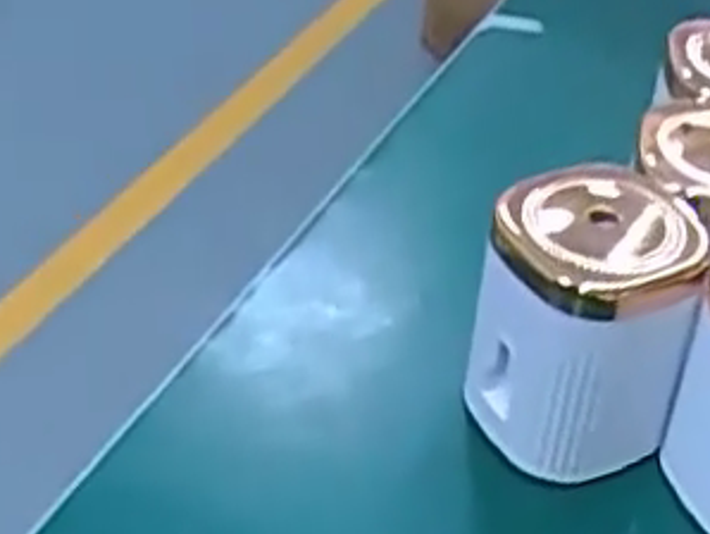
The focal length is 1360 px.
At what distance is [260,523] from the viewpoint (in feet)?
1.444

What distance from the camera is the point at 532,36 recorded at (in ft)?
2.030

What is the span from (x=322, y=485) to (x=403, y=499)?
0.032 metres

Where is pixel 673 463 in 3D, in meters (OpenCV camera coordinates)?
(0.093, 0.057, 0.400)

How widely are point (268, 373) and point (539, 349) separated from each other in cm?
9.5

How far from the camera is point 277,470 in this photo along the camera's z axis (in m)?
0.441

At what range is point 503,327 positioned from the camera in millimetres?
389

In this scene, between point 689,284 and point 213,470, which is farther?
point 213,470

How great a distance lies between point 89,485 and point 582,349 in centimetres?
14.6

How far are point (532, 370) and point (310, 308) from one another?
9.6 cm

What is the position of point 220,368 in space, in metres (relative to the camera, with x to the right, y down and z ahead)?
(-0.042, 0.032, 0.427)

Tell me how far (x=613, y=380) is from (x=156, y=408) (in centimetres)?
13.4

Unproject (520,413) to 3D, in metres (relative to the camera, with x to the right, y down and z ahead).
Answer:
(0.048, 0.043, 0.400)

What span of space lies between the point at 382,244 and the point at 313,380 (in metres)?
0.065

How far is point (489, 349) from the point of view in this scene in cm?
39.4

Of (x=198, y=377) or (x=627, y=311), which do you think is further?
(x=198, y=377)

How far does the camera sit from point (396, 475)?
1.536 ft

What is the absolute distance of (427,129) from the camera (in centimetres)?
56.3

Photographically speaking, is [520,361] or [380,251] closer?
[520,361]

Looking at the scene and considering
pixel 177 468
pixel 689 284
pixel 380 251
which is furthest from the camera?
pixel 380 251

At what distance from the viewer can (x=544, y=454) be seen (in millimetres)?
403

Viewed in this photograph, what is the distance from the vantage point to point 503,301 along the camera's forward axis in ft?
1.269

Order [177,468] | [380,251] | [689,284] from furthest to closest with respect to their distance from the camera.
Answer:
[380,251] > [177,468] > [689,284]
